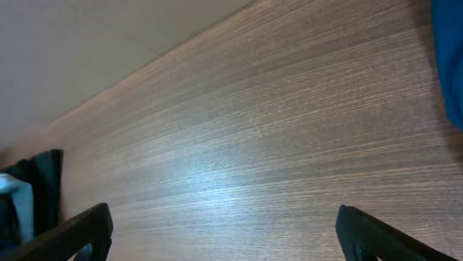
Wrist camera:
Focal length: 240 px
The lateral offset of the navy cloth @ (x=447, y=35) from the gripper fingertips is 6.9 in to the right.
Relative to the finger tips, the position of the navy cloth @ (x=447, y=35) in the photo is higher.
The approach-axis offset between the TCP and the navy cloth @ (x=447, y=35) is 5.2 in.
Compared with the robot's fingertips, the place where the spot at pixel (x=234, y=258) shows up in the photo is lower.
